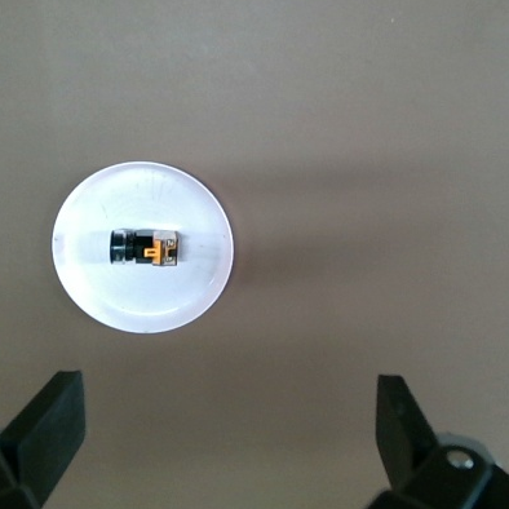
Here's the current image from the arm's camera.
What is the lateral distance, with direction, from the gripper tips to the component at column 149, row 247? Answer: left by 104 millimetres
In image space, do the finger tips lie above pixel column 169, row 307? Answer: no
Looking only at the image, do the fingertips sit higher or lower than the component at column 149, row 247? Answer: lower
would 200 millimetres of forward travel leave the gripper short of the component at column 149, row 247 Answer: yes
